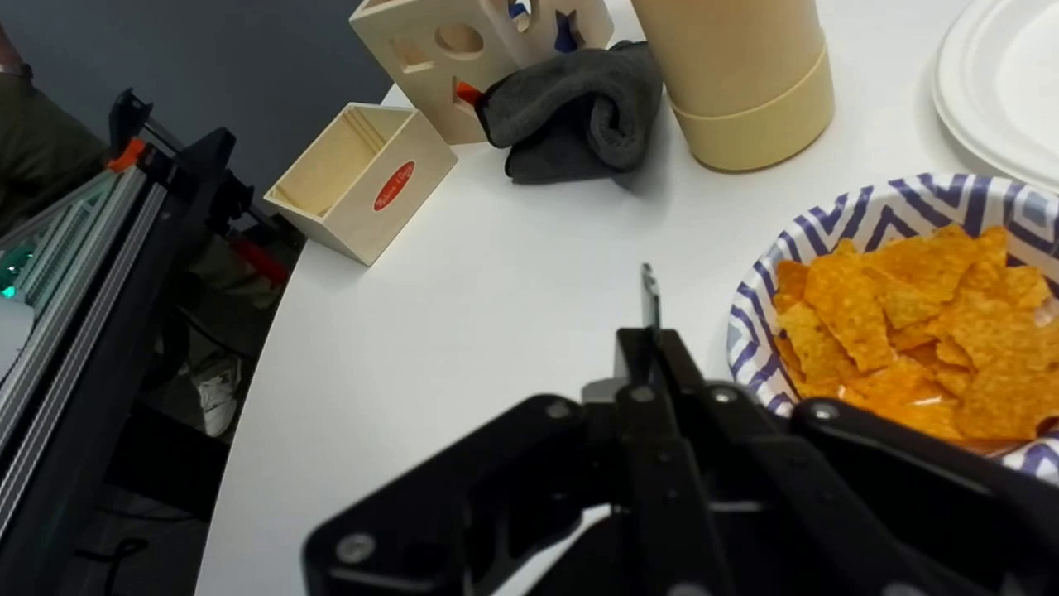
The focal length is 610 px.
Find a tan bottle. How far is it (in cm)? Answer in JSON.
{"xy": [740, 48], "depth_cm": 31.7}
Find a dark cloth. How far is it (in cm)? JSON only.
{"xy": [572, 108], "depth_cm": 42.4}
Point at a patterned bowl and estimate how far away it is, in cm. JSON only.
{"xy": [903, 208], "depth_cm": 28.4}
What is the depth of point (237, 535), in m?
0.43
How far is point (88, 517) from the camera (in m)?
0.39
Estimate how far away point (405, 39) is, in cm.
49.9
